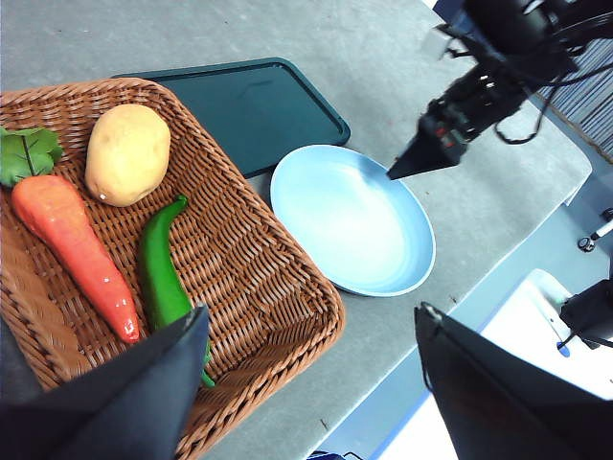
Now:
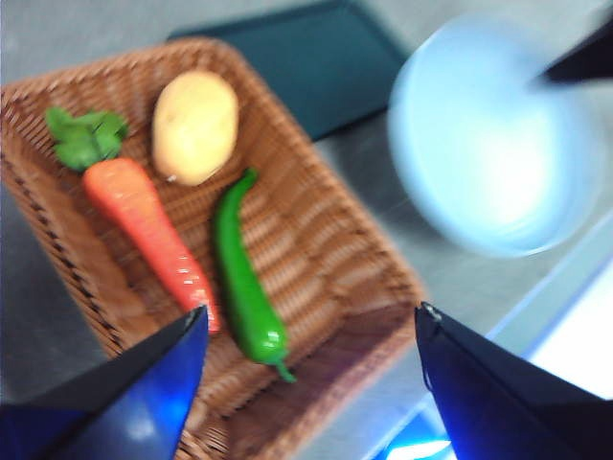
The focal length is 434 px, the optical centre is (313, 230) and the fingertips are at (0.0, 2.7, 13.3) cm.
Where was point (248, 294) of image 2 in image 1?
[173, 308]
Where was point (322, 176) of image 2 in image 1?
[248, 200]
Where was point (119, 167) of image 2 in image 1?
[50, 182]
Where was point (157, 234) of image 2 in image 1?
[84, 245]
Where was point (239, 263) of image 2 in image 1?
[166, 278]
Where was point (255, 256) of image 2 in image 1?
[182, 275]
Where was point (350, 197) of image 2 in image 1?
[273, 219]
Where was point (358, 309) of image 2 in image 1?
[282, 323]
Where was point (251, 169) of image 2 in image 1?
[181, 196]
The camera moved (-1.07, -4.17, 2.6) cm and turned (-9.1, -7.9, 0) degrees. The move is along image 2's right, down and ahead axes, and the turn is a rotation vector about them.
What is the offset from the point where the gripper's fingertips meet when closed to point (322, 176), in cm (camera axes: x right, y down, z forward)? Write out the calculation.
Same point in image 1: (248, 200)
Lens distortion: small
Corrected for the turn = (248, 200) rotated by (9.1, 7.9, 0) degrees = (308, 130)
Shift in y = 130 - 176 = -46 px
Pixels from centre = 130 - 230 = -100 px
Depth = (focal length · move down - pixels from centre · move ahead) / shift = (434 · (-4.17) - (-100) · 2.6) / (-46) = (-1809.78 - (-260)) / (-46) = -1549.78 / (-46) = 33.7 cm
Right of the camera = (x - centre x) · depth / focal length = (322 - 313) · 33.7 / 434 = 0.7 cm
Down from the camera = (y - centre y) · depth / focal length = (176 - 230) · 33.7 / 434 = -4.2 cm
From the fingertips = (right, down, depth) - fingertips = (0.7, -4.2, 33.7) - (0.0, 2.7, 13.3) = (0.7, -6.9, 20.4) cm
If I closed now, would that point be between the fingertips? no
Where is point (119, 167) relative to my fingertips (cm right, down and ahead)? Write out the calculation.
Same point in image 1: (50, 182)
Lens distortion: small
Corrected for the turn = (50, 182) rotated by (9.1, 7.9, 0) degrees = (120, 116)
Shift in y = 116 - 167 = -51 px
Pixels from centre = 116 - 230 = -114 px
Depth = (focal length · move down - pixels from centre · move ahead) / shift = (434 · (-4.17) - (-114) · 2.6) / (-51) = (-1809.78 - (-296.4)) / (-51) = -1513.38 / (-51) = 29.7 cm
Right of the camera = (x - centre x) · depth / focal length = (119 - 313) · 29.7 / 434 = -13.3 cm
Down from the camera = (y - centre y) · depth / focal length = (167 - 230) · 29.7 / 434 = -4.3 cm
From the fingertips = (right, down, depth) - fingertips = (-13.3, -4.3, 29.7) - (0.0, 2.7, 13.3) = (-13.3, -7.0, 16.4) cm
If I closed now, would that point be between the fingertips? no
